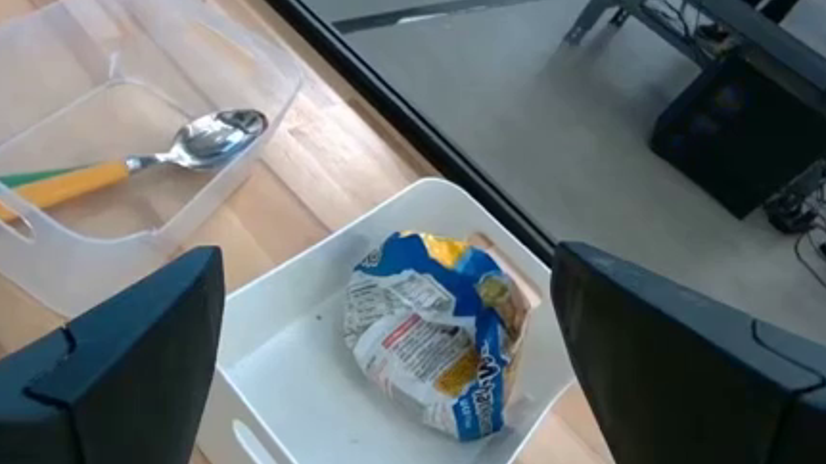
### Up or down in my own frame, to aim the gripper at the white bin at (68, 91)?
down

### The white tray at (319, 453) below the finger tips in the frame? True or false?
true

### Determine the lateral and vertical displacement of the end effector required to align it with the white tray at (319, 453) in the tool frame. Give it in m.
0.02 m left, then 0.19 m down

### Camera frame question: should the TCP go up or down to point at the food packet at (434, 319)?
down

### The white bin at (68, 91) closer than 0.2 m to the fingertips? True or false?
false

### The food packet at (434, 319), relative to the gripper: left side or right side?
right

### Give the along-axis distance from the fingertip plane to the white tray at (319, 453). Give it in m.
0.15 m

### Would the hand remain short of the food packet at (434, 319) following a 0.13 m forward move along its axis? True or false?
true

